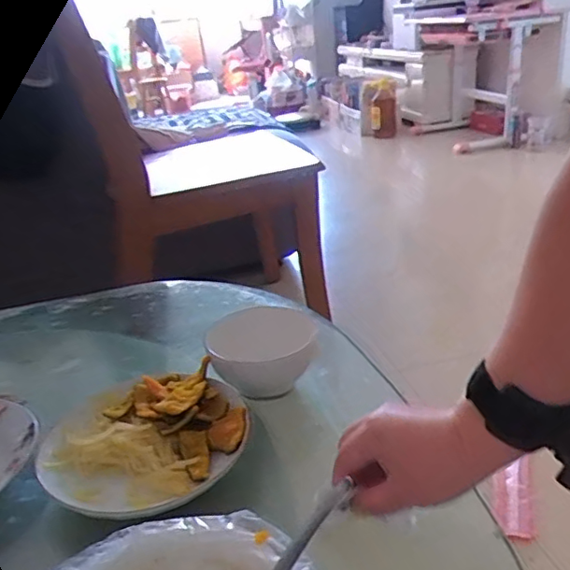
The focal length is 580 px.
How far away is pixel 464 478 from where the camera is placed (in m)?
0.380

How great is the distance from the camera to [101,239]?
1.430 m

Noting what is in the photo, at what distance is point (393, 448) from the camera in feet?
1.313

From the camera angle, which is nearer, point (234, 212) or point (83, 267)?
point (234, 212)

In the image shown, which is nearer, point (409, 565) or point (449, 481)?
point (449, 481)

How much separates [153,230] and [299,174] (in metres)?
0.325

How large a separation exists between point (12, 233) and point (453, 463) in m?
1.163

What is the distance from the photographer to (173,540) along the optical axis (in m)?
0.345

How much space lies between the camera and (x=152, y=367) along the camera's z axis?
67.2 centimetres

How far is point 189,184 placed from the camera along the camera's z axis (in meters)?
1.532

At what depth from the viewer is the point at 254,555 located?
0.335 metres

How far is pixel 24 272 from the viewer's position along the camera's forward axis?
4.545 ft

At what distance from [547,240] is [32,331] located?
609 millimetres

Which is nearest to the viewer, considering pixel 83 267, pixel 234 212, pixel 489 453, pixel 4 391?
pixel 489 453

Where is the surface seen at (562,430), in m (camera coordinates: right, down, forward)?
(0.172, 0.090, 0.359)

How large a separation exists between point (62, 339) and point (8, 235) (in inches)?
27.45

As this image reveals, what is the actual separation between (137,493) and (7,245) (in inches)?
40.12

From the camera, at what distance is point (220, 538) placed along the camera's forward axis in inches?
13.51

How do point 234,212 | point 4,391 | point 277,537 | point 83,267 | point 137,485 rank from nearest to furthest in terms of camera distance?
1. point 277,537
2. point 137,485
3. point 4,391
4. point 234,212
5. point 83,267

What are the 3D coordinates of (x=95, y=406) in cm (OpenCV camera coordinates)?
(-16.9, 10.9, 51.6)

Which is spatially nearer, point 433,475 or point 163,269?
point 433,475

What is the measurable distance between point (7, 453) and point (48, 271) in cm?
101.7

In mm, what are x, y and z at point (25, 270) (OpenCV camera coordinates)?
(-619, -35, 1380)
